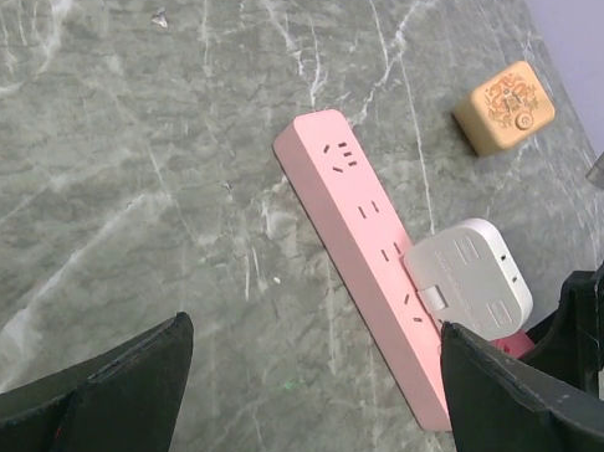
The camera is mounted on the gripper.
Is a leftward move in the image the correct choice for getting from the power strip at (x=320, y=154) to the white adapter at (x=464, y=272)?
Answer:
No.
Reading the image from left to right, which do you come to first, the power strip or the tan cube at (x=511, y=107)?
Answer:
The power strip.
Compared with the spot now at the image centre, does the tan cube at (x=511, y=107) slip out of the picture later or earlier when the camera turns right?
Answer:
Later.
Suppose someone pokes the white adapter so it slides right in the picture; does it go away from the centre or toward the centre of the frame?
Answer:
Away from the centre.
Does the tan cube at (x=511, y=107) miss out on being the more distant of it and the white adapter from the lens?
Answer:
No.
